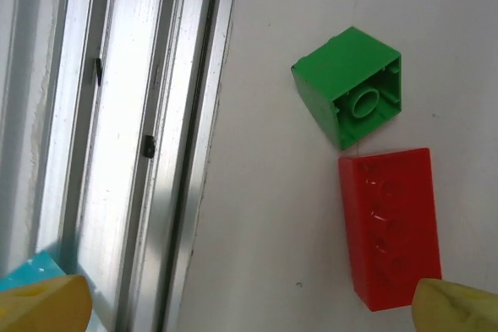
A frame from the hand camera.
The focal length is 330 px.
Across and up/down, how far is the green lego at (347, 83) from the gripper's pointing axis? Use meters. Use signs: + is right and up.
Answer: 0.034, 0.048
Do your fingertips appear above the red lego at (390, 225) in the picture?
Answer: no
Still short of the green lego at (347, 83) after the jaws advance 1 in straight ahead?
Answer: yes
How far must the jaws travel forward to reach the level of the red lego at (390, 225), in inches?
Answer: 1.7
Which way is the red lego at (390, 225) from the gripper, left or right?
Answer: right
